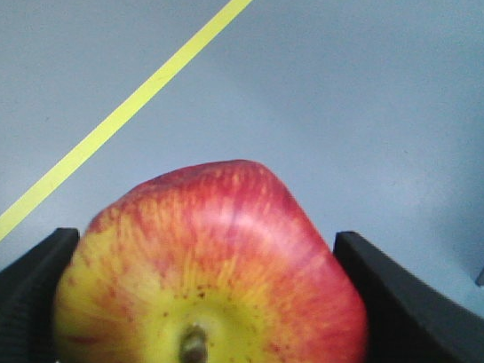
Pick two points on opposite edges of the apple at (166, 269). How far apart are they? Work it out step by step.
True span: about 6.1 cm
Endpoints: (66, 269), (342, 269)
Span in the image = 342 - 66 = 276 px
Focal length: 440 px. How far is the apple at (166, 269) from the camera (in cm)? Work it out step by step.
Depth = focal length * true span / span in the image = 440 * 6.1 / 276 = 9.7 cm
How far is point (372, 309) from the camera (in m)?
0.095
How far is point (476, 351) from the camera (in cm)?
6.9
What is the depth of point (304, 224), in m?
0.101
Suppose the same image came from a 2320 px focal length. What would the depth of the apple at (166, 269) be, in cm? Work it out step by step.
Depth = focal length * true span / span in the image = 2320 * 6.1 / 276 = 51.3 cm
